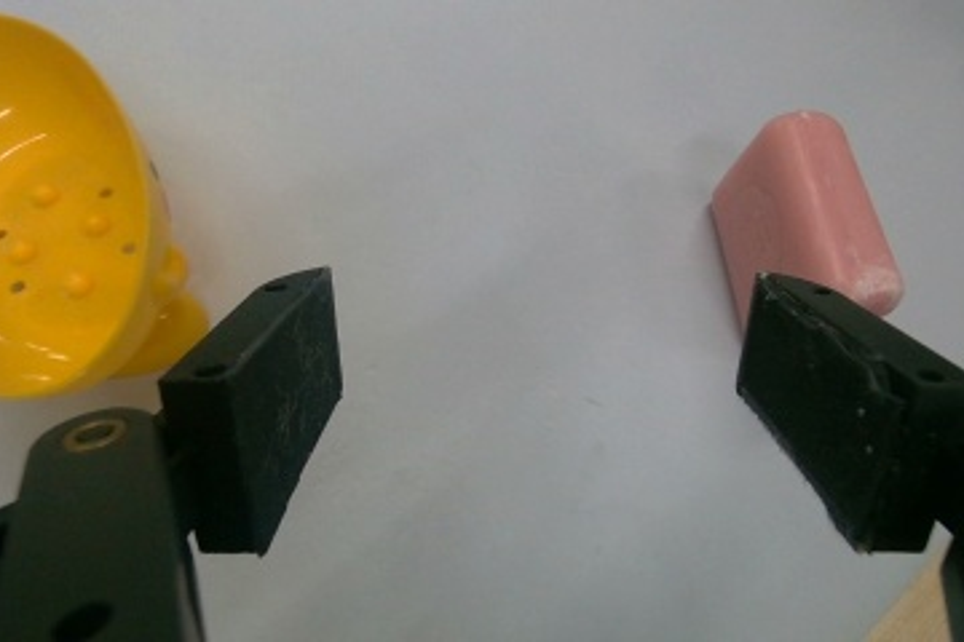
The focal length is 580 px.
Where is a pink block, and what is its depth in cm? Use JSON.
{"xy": [793, 209], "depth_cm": 18.9}
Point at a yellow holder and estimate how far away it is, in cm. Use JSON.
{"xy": [68, 311], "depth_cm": 17.1}
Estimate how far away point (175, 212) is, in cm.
21.4
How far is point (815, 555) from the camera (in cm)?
19.1
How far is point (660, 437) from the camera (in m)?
0.201
